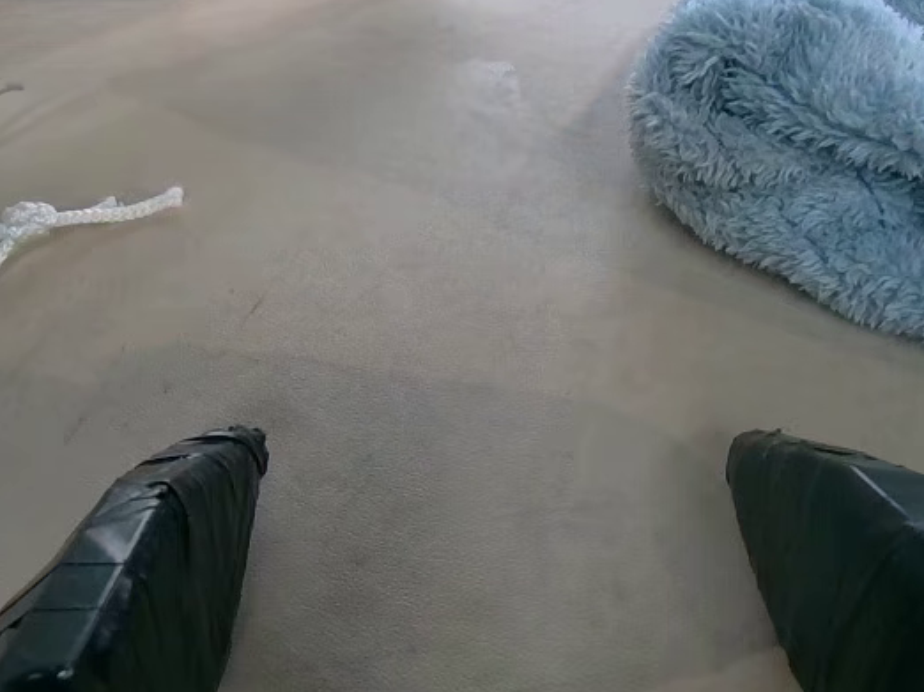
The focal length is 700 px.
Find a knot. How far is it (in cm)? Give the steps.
Location: (32, 216)
Edges: (4, 218), (57, 218)
Span in pixels = 57 - 4 = 53 px
Actual span: about 1.2 cm
Depth = focal length * actual span / span in pixels = 700 * 1.2 / 53 = 15.8 cm
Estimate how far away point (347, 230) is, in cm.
15.1
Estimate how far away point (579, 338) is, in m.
0.127
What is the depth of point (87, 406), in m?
0.122
